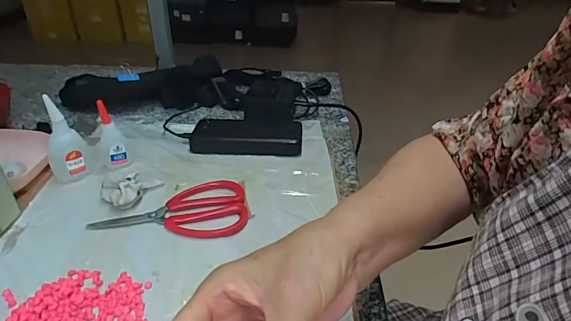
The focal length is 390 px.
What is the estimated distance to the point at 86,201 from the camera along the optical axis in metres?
0.460

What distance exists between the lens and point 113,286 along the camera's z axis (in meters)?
0.356

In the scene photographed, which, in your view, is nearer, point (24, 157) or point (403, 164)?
point (403, 164)

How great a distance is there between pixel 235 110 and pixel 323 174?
0.247 meters

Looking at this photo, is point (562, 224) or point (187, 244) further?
point (187, 244)

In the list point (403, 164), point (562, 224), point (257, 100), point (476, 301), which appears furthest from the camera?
point (257, 100)

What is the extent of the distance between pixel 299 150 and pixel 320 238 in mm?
336

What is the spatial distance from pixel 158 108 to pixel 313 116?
0.281 m

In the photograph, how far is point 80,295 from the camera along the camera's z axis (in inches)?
13.64

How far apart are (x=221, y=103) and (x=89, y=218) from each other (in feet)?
1.090

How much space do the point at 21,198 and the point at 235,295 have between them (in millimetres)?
380

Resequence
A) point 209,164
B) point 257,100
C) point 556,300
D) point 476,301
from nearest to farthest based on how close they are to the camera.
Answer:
1. point 556,300
2. point 476,301
3. point 209,164
4. point 257,100

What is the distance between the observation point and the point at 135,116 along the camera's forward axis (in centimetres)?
68.2

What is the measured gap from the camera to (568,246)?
204 millimetres

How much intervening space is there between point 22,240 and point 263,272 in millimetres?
325

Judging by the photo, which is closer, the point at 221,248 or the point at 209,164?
the point at 221,248

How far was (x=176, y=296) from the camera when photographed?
0.351 m

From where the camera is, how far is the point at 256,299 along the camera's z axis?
0.208 metres

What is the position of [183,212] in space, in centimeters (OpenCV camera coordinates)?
(-11.4, 5.7, 43.7)

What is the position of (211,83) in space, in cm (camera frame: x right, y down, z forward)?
(-13.3, -13.7, 70.2)

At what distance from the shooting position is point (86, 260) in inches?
15.07

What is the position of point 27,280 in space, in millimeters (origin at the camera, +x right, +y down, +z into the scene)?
(-238, 111, 362)

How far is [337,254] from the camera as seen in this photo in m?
0.223
